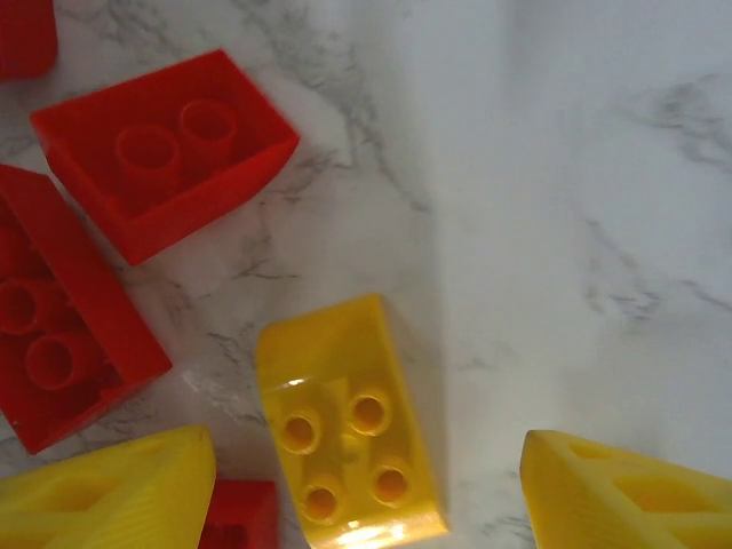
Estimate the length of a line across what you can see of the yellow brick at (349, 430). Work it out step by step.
True size ≈ 3.2 cm
Edge pixels: (277, 453), (415, 411)
Apparent size = sqrt((415 - 277)^2 + (453 - 411)^2) = 144 px
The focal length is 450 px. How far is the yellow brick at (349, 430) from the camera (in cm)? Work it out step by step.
Depth = focal length * true size / apparent size = 450 * 3.2 / 144 = 10.0 cm
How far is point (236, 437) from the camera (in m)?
0.12
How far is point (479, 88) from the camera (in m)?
0.12
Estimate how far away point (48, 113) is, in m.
0.09
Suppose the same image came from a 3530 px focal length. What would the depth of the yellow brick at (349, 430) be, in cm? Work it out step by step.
Depth = focal length * true size / apparent size = 3530 * 3.2 / 144 = 78.4 cm
